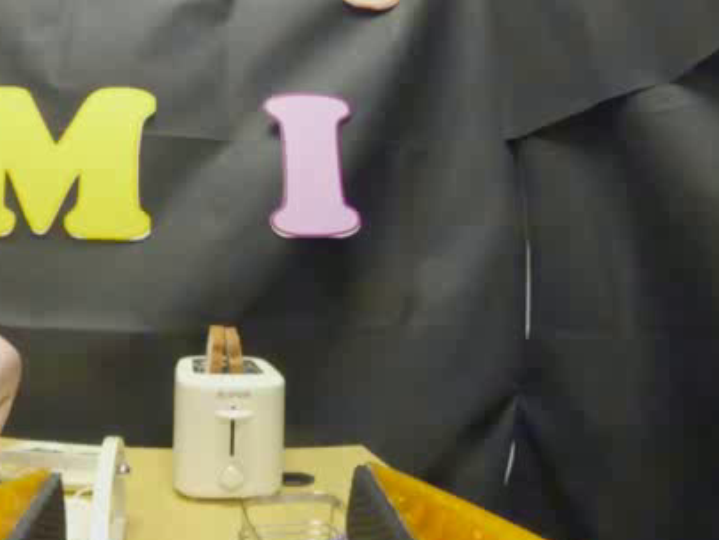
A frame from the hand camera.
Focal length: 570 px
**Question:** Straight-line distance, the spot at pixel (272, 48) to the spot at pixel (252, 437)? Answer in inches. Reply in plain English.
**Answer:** Taking depth into account, the spot at pixel (272, 48) and the spot at pixel (252, 437) are 31.3 inches apart.

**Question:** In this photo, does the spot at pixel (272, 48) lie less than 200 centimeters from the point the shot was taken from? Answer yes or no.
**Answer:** Yes.

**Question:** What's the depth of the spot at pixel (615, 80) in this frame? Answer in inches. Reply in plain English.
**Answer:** The distance from the camera to the spot at pixel (615, 80) is 32.8 inches.

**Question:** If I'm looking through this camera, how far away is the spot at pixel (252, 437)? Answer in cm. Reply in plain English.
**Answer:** The estimated depth of the spot at pixel (252, 437) from the camera is 59.6 centimeters.

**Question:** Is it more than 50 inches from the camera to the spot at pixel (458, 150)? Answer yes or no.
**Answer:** No.

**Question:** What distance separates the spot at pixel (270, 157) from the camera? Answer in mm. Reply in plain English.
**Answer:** From the viewpoint of this photo, the spot at pixel (270, 157) is 977 millimeters away.

